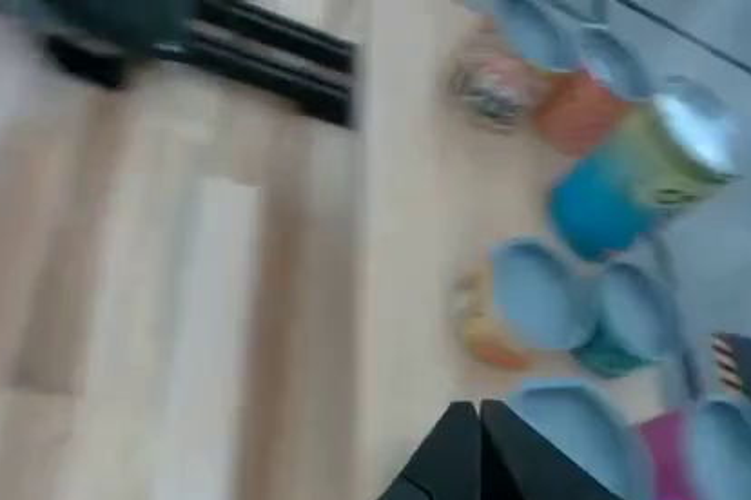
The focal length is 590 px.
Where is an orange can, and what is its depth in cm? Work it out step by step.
Position in the image: (601, 91)
Edge pixels: (543, 136), (630, 49)
Size in the image = √((630 - 543)² + (136 - 49)²) = 123 px
True size ≈ 7.9 cm
Depth = focal length · true size / size in the image = 590 · 7.9 / 123 = 37.9 cm
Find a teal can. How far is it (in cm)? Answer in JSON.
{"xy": [633, 341], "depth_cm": 32.7}
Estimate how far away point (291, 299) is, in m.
0.432
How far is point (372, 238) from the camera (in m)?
0.301
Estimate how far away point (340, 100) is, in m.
0.513
